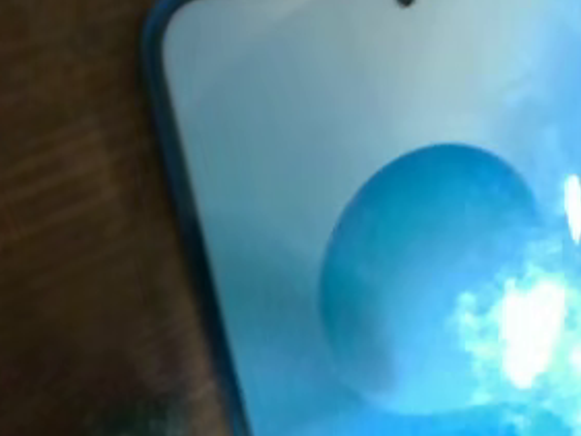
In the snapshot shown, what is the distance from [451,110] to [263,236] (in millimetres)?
35

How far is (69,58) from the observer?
92 mm

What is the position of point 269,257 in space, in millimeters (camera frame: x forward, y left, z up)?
(95, 2, -5)

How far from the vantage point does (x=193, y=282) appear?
0.102m

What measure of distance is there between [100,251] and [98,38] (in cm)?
2.8

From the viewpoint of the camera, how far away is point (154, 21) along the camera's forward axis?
0.088 metres

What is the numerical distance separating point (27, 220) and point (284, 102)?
36 mm

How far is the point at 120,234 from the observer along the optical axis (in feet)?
0.320

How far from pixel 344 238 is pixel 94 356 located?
0.038 meters

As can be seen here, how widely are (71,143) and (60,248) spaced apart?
0.014 meters

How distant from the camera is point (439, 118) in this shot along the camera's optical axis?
100mm

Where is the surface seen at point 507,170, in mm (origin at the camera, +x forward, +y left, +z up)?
(106, -35, 8)

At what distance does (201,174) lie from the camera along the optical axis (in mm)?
90

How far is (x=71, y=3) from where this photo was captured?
0.091 meters

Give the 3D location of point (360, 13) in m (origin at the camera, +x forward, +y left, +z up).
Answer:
(0.093, -0.010, 0.029)

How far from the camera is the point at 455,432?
111 millimetres

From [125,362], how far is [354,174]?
0.042 meters

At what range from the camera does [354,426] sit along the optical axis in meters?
0.104
